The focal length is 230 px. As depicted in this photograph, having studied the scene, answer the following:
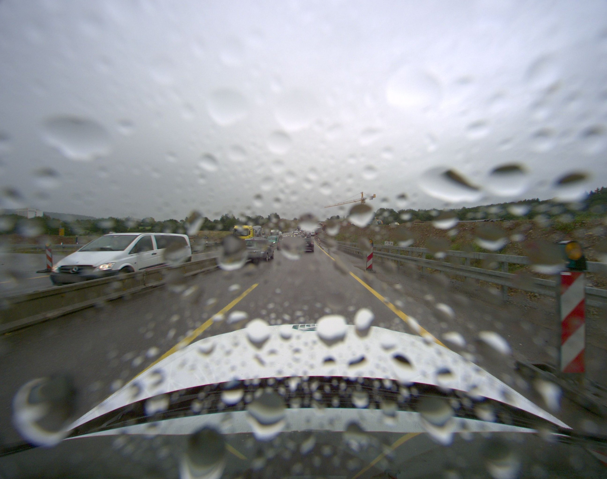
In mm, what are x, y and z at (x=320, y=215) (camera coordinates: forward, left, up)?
(30155, -1642, 3012)

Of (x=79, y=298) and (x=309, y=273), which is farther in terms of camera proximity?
(x=309, y=273)

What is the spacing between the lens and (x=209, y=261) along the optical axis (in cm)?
1158

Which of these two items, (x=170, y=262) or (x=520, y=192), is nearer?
(x=520, y=192)

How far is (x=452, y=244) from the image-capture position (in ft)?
59.8

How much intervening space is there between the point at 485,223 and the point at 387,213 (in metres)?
12.4

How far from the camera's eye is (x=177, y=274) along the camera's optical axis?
871 cm

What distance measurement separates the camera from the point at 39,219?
37.8 ft

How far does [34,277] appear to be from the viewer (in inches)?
446

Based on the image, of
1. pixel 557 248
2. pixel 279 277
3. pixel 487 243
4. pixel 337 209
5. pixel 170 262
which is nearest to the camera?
pixel 279 277

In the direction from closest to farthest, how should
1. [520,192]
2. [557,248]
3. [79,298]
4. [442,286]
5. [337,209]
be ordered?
[520,192], [79,298], [442,286], [557,248], [337,209]

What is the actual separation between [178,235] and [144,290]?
4.45 metres

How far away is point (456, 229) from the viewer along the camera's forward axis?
20.3 metres

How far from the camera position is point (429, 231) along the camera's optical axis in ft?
78.2

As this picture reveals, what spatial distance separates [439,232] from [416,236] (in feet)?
12.3

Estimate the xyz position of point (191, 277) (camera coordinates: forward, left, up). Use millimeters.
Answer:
(9796, 5009, -1678)

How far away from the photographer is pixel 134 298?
6285mm

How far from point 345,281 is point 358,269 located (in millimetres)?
829

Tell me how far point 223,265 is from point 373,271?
8.58 metres

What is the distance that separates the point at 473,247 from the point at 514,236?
2141 millimetres

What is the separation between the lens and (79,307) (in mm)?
4911

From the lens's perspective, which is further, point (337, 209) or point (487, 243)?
point (337, 209)

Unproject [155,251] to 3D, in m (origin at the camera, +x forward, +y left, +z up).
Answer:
(9.00, 6.02, -0.53)
